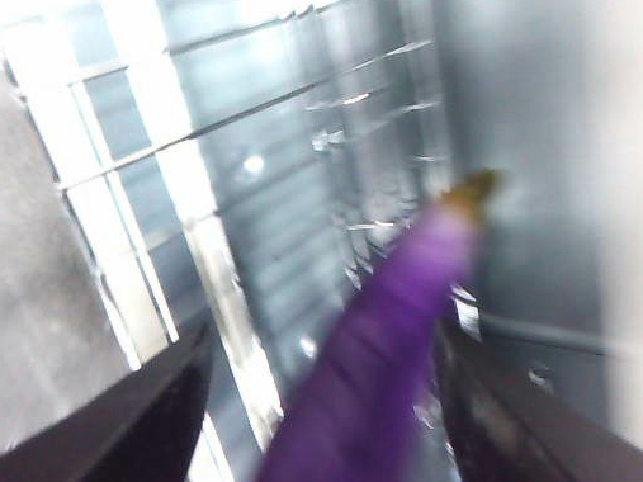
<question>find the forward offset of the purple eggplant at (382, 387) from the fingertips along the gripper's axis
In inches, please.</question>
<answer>1.6 inches</answer>
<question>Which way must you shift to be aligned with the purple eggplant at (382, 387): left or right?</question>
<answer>right</answer>
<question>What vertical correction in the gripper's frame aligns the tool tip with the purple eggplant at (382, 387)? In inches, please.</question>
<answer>down 1.8 inches</answer>
